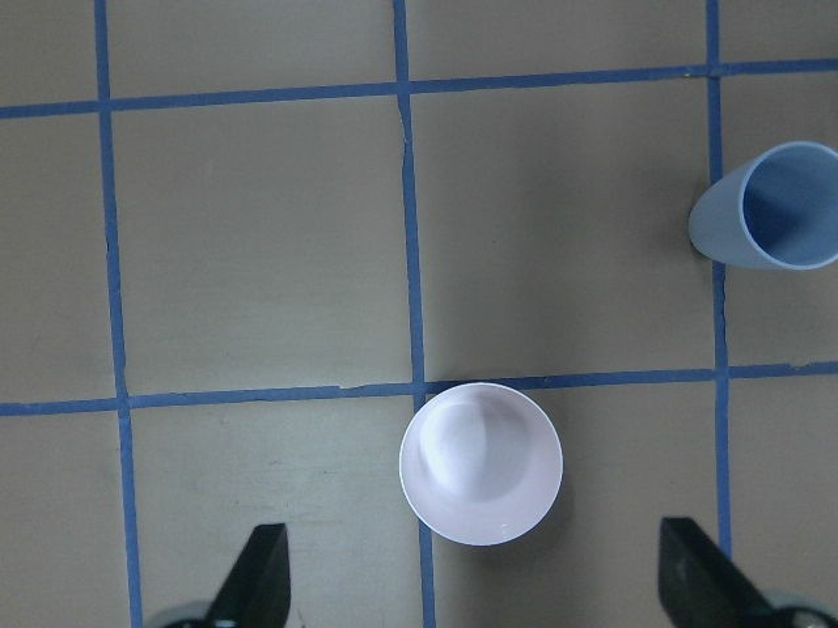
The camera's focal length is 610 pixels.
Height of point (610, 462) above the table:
0.0cm
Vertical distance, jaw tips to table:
32.8cm
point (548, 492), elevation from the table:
4.1cm
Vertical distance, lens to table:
48.7cm
